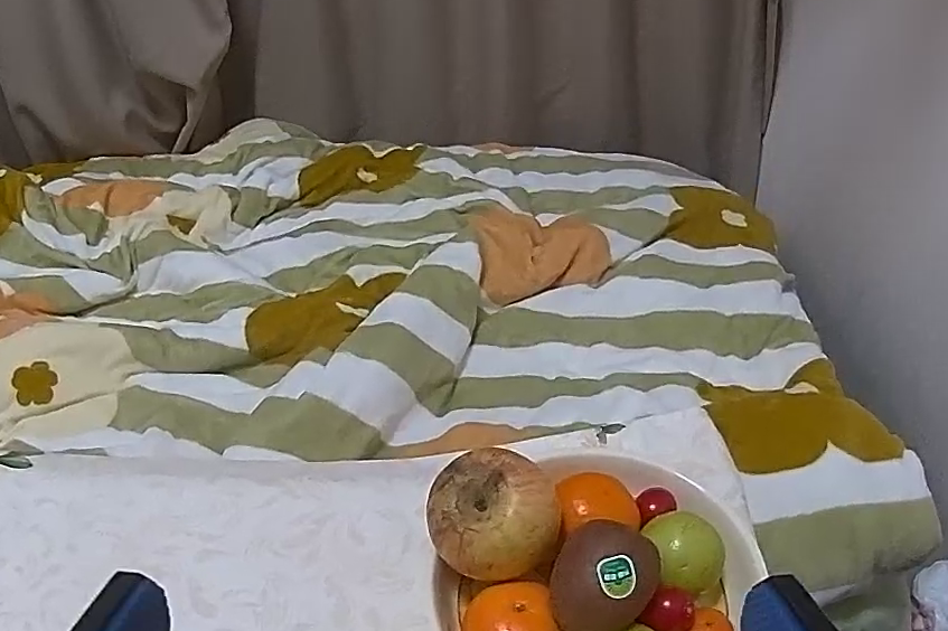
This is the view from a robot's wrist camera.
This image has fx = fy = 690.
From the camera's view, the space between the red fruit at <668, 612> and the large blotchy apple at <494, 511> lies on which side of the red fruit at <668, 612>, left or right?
Left
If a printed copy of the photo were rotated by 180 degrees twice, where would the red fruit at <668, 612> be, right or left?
Right
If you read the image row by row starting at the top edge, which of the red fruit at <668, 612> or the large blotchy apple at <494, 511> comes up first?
The large blotchy apple
